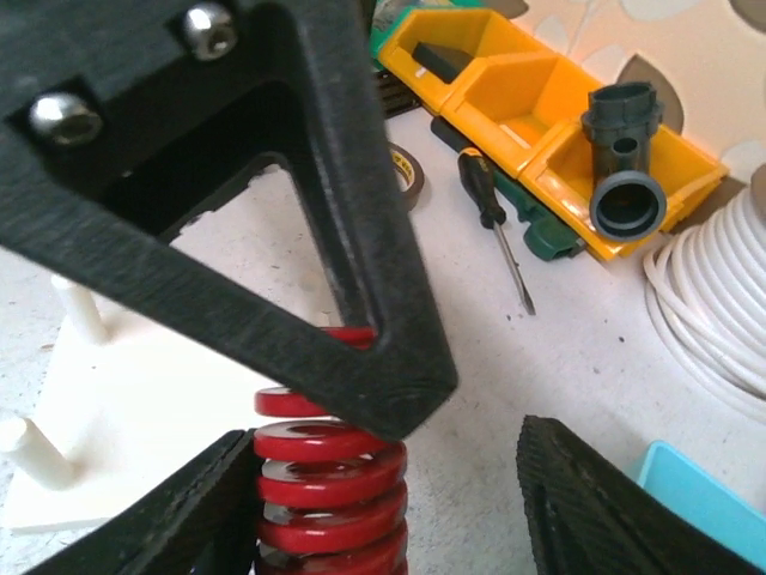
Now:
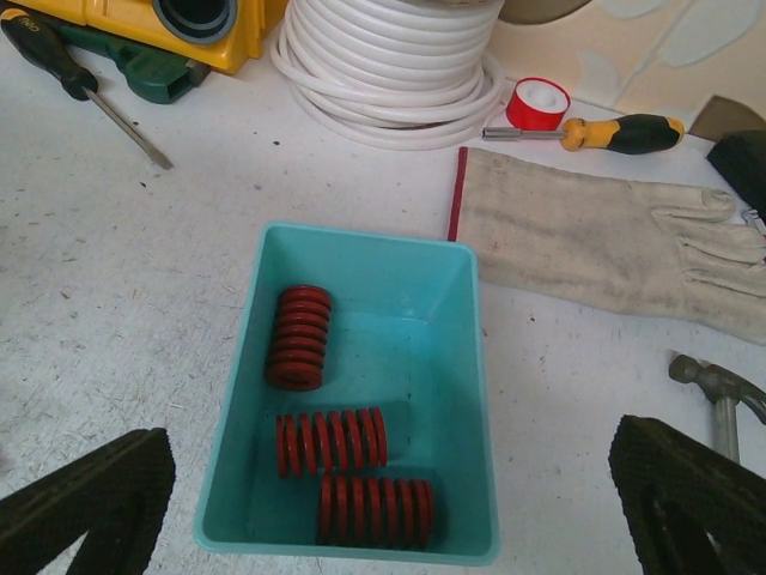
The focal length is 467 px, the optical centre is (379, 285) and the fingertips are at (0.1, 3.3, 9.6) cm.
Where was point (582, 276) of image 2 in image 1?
out of view
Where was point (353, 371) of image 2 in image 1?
out of view
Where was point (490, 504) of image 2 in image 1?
out of view
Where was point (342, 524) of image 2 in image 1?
out of view
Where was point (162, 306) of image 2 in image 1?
[493, 429]
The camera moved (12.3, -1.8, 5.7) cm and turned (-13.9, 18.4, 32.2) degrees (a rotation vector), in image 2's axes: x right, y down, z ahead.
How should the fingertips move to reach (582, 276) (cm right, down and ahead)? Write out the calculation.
Match in image 1: out of view, so can't triangulate
Estimated depth ≈ 30.9 cm
Right of the camera = (x − centre x) × depth / focal length = (582 − 379) × 30.9 / 467 = 13.4 cm
Down from the camera = (y − centre y) × depth / focal length = (276 − 285) × 30.9 / 467 = -0.6 cm
Offset = (right, down, depth) − fingertips = (13.4, -0.6, 30.9) − (0.1, 3.3, 9.6) = (13.3, -3.9, 21.3) cm
Is that point where the fingertips would close? no
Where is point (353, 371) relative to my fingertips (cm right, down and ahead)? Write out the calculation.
Match in image 1: out of view, so can't triangulate
Estimated depth ≈ 26.6 cm
Right of the camera = (x − centre x) × depth / focal length = (353 − 379) × 26.6 / 467 = -1.5 cm
Down from the camera = (y − centre y) × depth / focal length = (371 − 285) × 26.6 / 467 = 4.9 cm
Offset = (right, down, depth) − fingertips = (-1.5, 4.9, 26.6) − (0.1, 3.3, 9.6) = (-1.6, 1.6, 17.0) cm
Is that point where the fingertips would close? no
